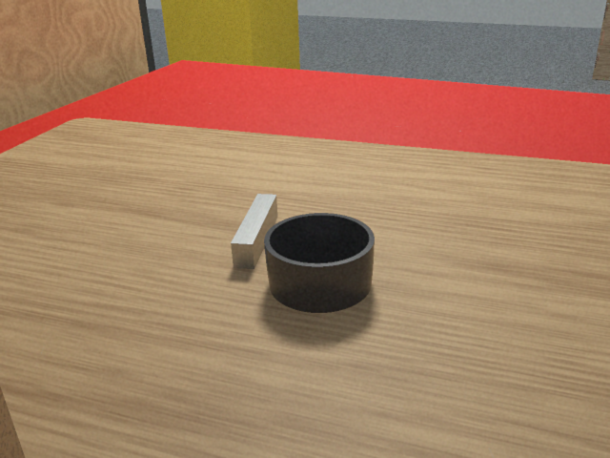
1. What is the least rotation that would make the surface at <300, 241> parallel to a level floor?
Approximately 88 degrees.
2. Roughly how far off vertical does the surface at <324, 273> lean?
Approximately 1 degree.
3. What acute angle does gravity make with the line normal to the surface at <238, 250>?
Approximately 90 degrees.
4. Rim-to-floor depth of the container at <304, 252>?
Approximately 3 cm.
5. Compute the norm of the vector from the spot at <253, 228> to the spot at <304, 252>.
Approximately 4 cm.
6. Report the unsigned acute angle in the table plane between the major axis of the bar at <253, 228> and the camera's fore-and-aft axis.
Approximately 10 degrees.
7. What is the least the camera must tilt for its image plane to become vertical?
Approximately 28 degrees.
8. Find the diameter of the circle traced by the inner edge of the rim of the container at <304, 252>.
Approximately 6 cm.
